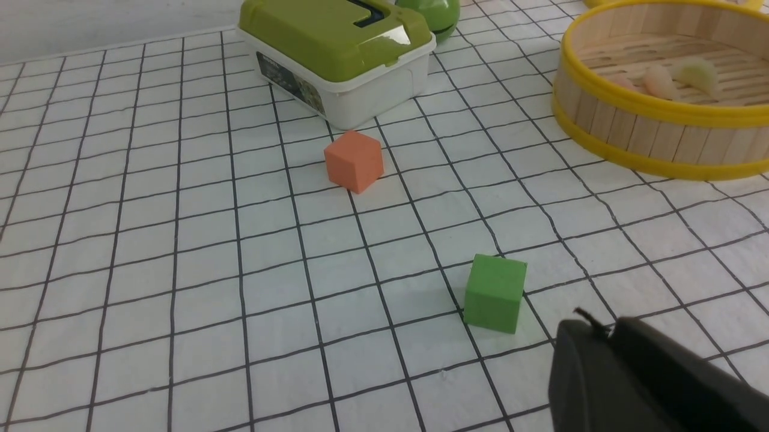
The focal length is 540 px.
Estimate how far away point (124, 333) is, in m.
0.377
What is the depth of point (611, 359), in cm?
9.8
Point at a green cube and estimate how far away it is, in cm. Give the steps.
Position in the image: (497, 273)
Edges: (487, 328), (500, 257)
Size in the image = √((500 − 487)² + (328 − 257)²) = 72 px
Real size ≈ 4.7 cm
Depth = focal length × real size / size in the image = 540 × 4.7 / 72 = 35.2 cm
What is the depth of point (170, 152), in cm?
53.3
